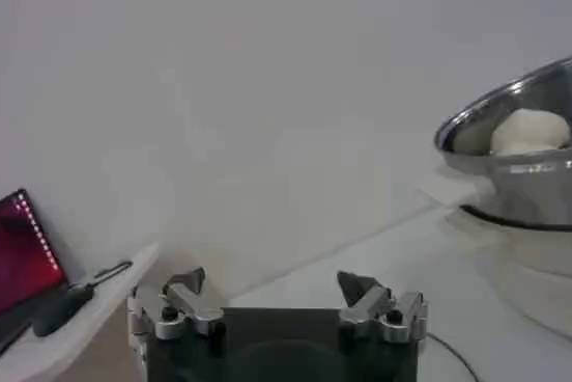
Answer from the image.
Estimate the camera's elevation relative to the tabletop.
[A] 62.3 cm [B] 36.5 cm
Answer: B
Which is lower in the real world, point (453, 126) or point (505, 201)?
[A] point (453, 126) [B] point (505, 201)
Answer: B
